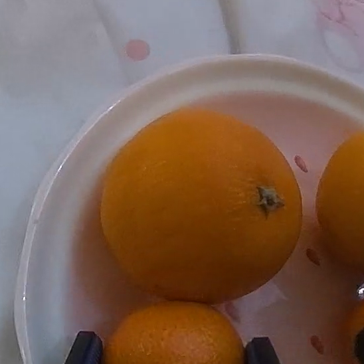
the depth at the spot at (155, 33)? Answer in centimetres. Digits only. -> 17.8
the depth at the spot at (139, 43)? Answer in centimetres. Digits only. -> 17.5
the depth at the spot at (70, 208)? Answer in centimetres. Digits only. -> 13.0
